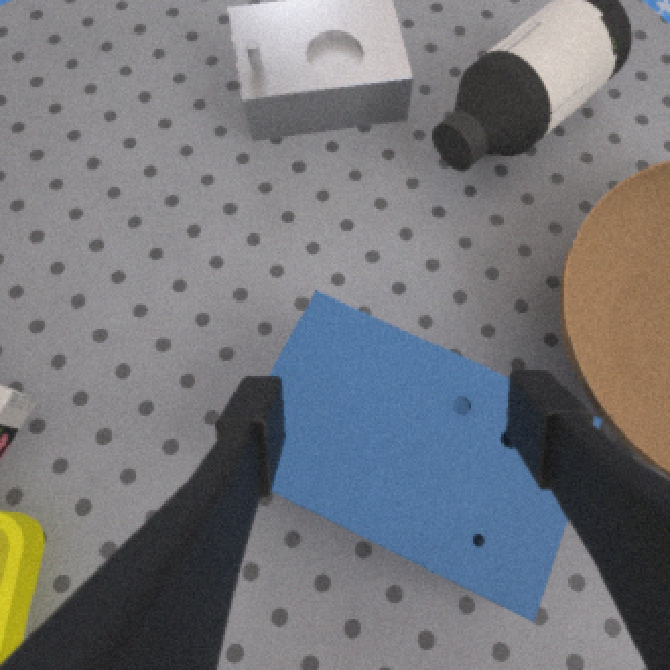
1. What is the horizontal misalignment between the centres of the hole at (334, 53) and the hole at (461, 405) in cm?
About 21.6 centimetres
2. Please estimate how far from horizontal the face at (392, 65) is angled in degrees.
About 0°
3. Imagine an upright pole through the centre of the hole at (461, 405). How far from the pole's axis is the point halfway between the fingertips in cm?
About 4.0 centimetres
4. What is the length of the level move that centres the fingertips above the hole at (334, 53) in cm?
About 22.5 centimetres
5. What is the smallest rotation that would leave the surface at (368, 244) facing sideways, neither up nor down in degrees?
About 90°
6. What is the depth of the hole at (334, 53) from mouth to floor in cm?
About 0.5 centimetres
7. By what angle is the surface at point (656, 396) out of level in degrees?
About 2°
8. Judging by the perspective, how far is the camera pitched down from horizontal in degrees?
About 72°
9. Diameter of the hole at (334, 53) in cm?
About 3.4 centimetres
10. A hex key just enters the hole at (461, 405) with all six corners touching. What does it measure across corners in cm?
About 0.8 centimetres
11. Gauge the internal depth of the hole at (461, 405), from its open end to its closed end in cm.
About 0.3 centimetres
